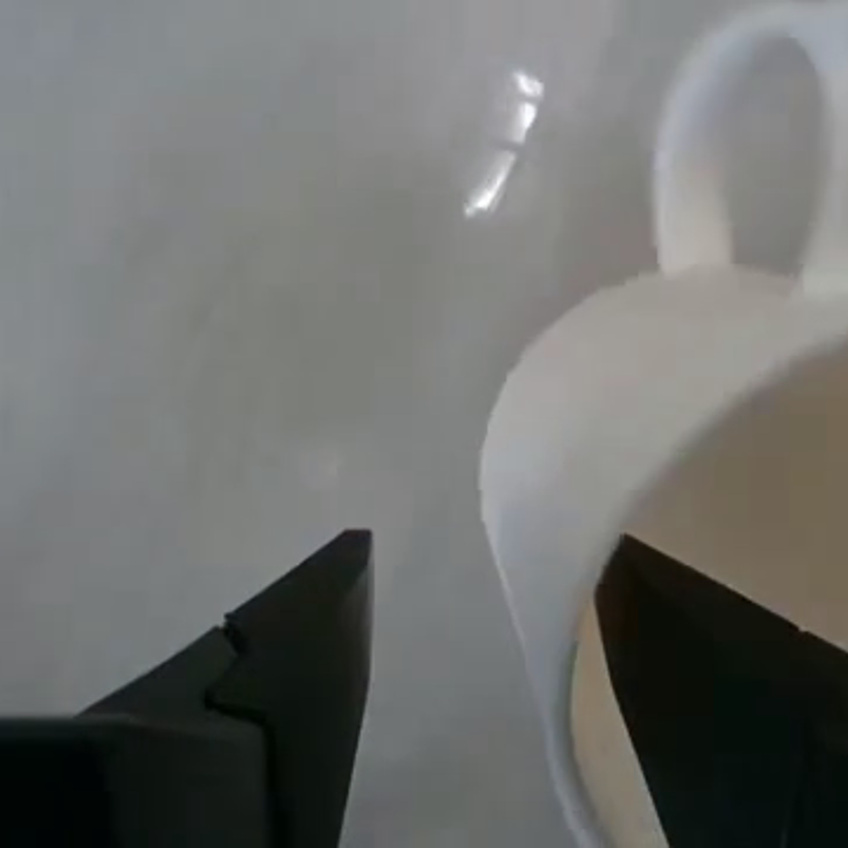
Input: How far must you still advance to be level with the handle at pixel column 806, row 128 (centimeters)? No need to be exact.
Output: 8 centimeters in the pointing direction.
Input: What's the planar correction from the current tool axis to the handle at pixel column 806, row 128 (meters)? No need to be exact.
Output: It's 0.07 meters right and 0.06 meters up in the gripper's frame.
